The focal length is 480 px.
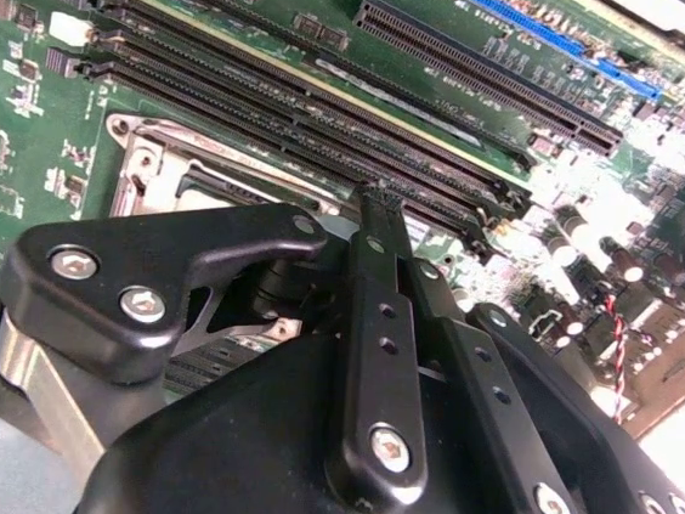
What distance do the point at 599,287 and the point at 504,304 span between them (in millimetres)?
36

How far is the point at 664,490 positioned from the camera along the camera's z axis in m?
0.09

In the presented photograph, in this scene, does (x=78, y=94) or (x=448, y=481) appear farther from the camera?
(x=78, y=94)

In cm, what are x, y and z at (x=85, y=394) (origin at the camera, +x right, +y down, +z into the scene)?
(-3.6, 1.9, 6.6)

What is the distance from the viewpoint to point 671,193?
165mm

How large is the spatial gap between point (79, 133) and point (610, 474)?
0.18m

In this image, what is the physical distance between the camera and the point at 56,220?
0.595ft

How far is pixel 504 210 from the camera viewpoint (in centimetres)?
16.2

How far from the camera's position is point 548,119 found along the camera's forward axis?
0.14 m

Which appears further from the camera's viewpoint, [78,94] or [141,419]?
[78,94]

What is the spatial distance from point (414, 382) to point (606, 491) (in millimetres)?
40

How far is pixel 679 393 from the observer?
0.17m

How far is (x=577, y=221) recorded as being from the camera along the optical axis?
16.8 cm

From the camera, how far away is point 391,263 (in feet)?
0.40

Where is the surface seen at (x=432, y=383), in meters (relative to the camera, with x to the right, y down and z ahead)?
(0.017, 0.023, 0.091)

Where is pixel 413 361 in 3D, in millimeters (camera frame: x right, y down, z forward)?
(12, 18, 83)

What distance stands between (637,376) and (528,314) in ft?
0.15

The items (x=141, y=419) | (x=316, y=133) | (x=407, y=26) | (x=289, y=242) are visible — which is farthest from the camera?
(x=316, y=133)

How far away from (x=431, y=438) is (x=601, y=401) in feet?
0.43

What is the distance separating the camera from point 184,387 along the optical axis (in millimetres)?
219

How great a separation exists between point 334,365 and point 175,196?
0.352 ft

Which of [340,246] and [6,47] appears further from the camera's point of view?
[6,47]

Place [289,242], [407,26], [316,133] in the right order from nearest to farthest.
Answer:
[289,242]
[407,26]
[316,133]
